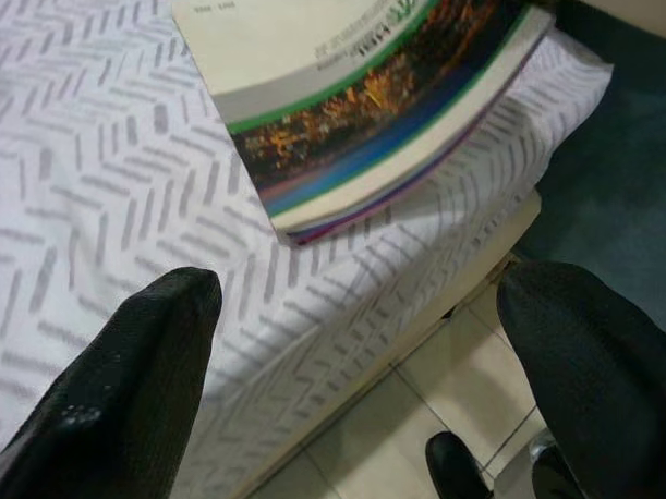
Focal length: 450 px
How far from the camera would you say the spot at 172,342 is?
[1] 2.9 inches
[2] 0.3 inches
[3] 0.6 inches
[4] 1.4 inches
1
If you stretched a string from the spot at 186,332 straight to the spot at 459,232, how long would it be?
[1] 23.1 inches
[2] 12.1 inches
2
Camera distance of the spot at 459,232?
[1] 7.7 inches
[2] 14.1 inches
2
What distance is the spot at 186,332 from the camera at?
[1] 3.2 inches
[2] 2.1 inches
1
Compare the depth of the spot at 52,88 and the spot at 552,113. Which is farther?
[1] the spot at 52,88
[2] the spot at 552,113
2
